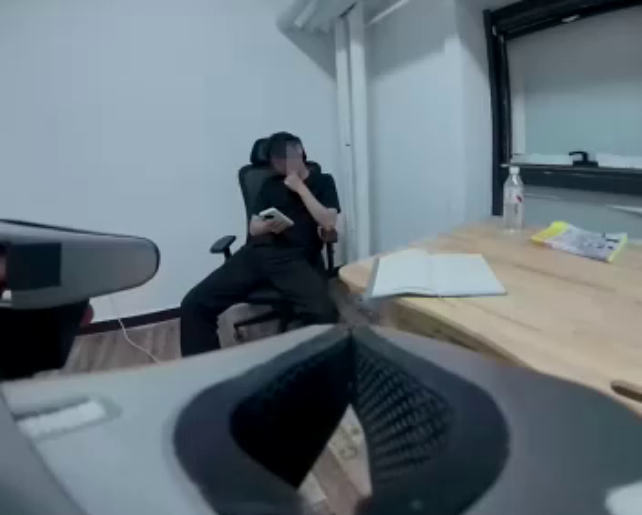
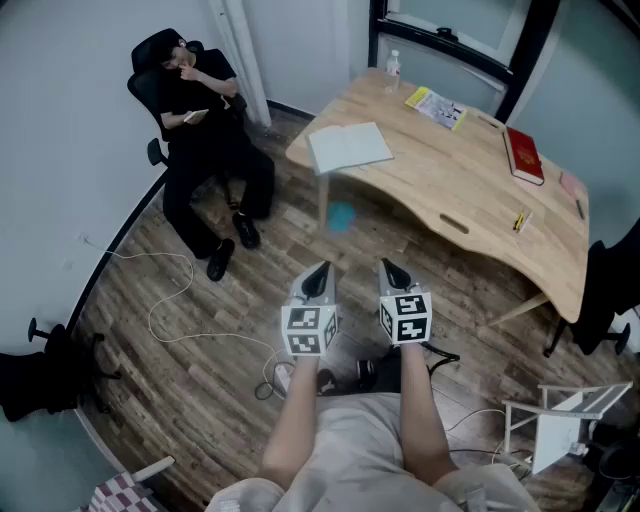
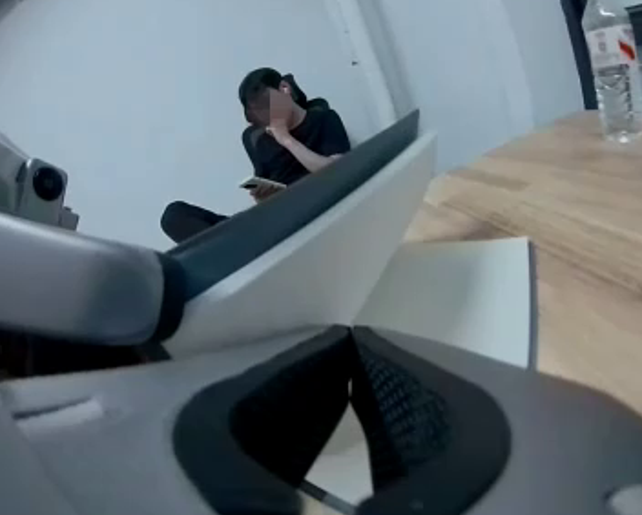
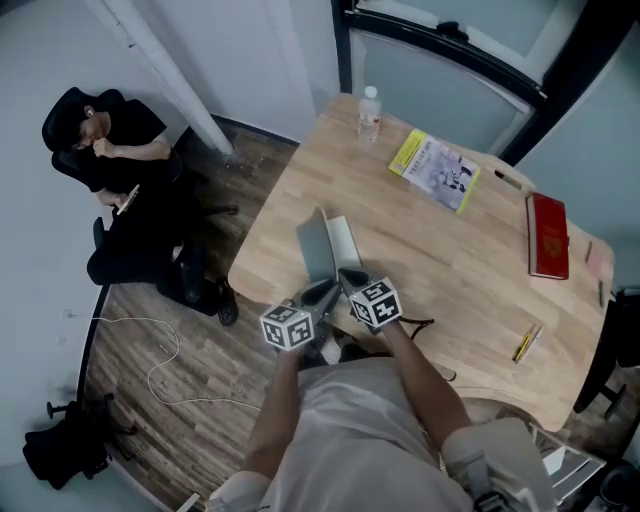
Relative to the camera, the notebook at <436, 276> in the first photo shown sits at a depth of 64.5 centimetres.
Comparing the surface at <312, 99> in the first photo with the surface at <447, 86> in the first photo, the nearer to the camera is the surface at <447, 86> in the first photo.
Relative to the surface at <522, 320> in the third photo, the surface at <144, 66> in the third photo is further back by 111.6 centimetres.
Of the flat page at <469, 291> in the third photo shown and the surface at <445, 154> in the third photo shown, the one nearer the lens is the flat page at <469, 291> in the third photo shown.
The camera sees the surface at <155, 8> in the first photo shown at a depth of 121.0 centimetres.
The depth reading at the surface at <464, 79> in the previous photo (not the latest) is 75.6 centimetres.
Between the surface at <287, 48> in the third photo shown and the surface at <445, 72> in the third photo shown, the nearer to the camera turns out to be the surface at <445, 72> in the third photo shown.
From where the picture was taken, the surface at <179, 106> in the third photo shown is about 139.9 centimetres away.
